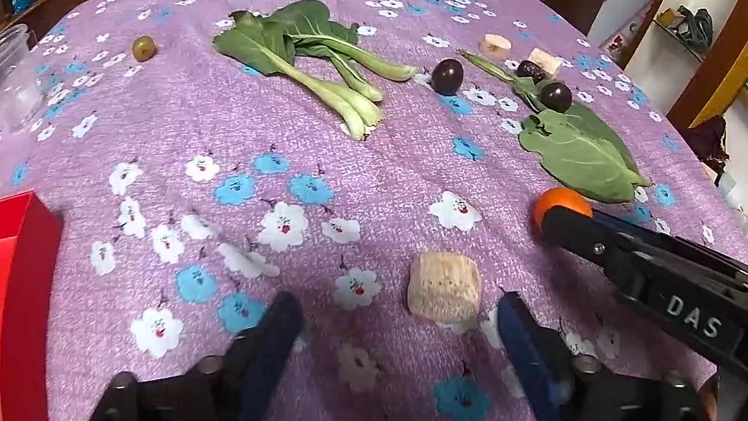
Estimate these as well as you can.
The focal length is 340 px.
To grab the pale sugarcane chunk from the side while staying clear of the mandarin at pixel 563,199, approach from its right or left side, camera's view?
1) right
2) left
2)
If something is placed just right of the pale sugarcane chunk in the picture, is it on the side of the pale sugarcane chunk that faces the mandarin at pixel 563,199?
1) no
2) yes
2)
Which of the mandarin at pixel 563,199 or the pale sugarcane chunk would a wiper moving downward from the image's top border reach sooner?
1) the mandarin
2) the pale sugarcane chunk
1)
